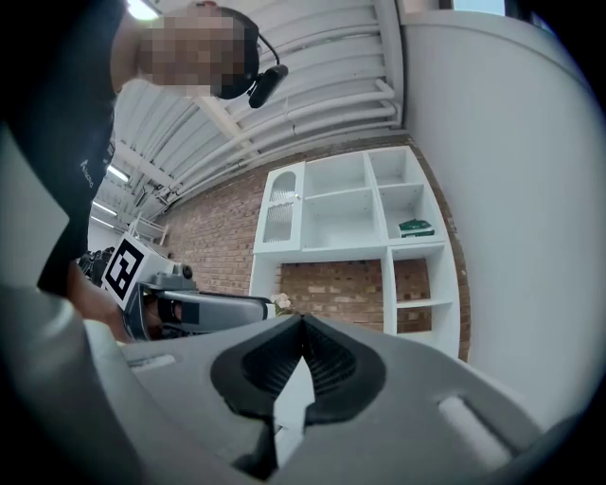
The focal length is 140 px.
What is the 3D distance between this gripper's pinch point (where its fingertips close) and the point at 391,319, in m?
0.626

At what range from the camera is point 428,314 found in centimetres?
65.4

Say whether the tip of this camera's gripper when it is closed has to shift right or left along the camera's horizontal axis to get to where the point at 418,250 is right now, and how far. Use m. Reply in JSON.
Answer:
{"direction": "right", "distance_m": 0.559}

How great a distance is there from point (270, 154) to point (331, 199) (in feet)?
3.989

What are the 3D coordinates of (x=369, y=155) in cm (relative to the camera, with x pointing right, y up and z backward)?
(44.9, 59.0, -82.6)

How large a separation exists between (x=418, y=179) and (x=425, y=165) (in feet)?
2.038

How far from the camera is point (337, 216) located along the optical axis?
3.276ft

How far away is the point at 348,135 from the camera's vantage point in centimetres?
136.1

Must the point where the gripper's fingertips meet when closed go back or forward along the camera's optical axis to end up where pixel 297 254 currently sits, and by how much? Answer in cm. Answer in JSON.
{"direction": "forward", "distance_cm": 69.1}

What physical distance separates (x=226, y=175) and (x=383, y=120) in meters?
2.177

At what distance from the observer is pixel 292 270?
1.071 m

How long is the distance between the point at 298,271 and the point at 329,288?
26.3 cm

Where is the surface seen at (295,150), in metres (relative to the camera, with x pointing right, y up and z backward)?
(-0.088, 1.122, -1.543)

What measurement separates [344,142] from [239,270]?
1.746 meters

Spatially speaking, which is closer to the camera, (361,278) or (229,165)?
(361,278)

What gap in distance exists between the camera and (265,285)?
0.897 meters

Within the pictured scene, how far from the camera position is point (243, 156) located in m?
1.577

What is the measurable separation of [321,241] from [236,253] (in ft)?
2.907

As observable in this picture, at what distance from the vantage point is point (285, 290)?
103.6cm

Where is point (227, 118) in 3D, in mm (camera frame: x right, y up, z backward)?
(-947, 1562, -1330)

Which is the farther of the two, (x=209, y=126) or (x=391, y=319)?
(x=209, y=126)

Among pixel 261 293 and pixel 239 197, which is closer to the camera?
pixel 261 293

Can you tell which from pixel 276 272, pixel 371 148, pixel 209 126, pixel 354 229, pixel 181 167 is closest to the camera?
pixel 354 229

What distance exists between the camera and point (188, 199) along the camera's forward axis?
232.6 cm

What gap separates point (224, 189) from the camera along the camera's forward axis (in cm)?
186.3

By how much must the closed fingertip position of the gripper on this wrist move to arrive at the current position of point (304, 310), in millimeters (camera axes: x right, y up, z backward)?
(15, -414, -832)

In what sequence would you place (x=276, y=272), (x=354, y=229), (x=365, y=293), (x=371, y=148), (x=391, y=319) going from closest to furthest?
(x=391, y=319) → (x=365, y=293) → (x=354, y=229) → (x=276, y=272) → (x=371, y=148)
